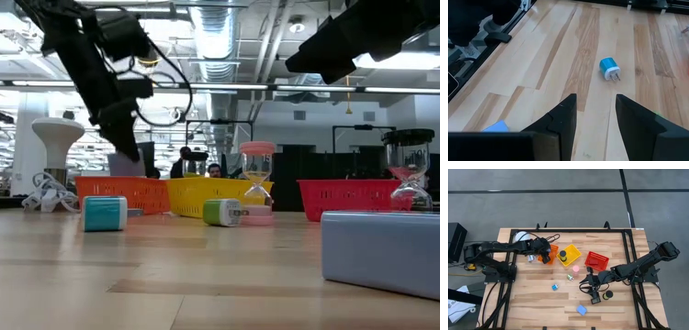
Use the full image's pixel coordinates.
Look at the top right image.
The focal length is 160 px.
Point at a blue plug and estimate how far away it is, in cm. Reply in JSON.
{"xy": [609, 69], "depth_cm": 29.8}
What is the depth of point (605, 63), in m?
0.310
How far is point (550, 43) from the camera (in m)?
0.385
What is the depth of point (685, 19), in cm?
48.8
